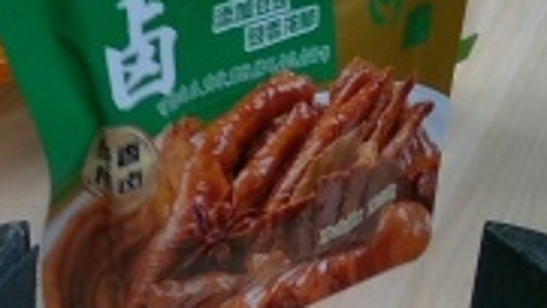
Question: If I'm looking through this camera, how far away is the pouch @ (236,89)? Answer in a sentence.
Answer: I'd say 7.6in.

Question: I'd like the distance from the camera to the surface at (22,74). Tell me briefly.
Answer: 6.0in from the camera.

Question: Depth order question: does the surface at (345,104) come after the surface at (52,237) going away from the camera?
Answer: Yep.

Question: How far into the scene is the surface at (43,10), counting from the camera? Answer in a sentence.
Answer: It's 5.9in away.

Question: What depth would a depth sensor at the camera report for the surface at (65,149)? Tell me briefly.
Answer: Roughly 6.6in from the viewpoint.

